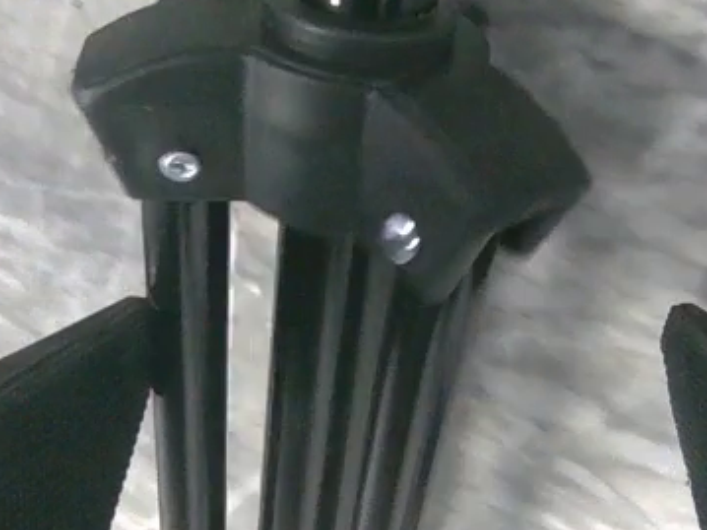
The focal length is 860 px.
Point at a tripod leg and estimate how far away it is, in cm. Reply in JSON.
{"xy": [188, 229], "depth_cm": 12.3}
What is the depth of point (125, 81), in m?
0.105
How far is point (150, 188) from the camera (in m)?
0.113
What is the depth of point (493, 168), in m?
0.104
